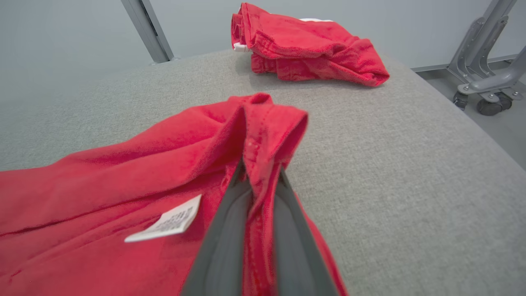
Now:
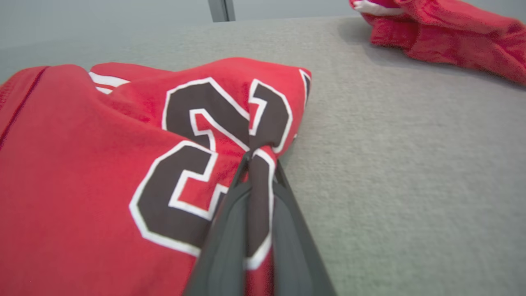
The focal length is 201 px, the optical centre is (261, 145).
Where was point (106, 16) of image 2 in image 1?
[49, 69]
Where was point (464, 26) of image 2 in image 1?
[299, 55]
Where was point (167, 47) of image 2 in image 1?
[93, 101]
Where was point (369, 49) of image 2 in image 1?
[253, 78]
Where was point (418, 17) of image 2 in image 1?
[265, 55]
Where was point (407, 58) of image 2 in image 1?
[280, 81]
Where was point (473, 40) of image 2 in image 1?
[313, 62]
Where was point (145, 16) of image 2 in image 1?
[87, 64]
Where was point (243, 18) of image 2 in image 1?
[180, 51]
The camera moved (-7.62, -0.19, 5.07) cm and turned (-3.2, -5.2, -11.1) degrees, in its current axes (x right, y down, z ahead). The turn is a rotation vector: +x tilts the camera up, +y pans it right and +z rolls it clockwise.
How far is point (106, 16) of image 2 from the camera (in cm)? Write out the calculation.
Same point in image 1: (49, 69)
Lens distortion: too large to triangulate
Estimated depth ≈ 55.0 cm
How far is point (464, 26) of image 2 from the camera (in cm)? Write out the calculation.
Same point in image 1: (299, 55)
Lens distortion: too large to triangulate
Estimated depth ≈ 13.8 cm
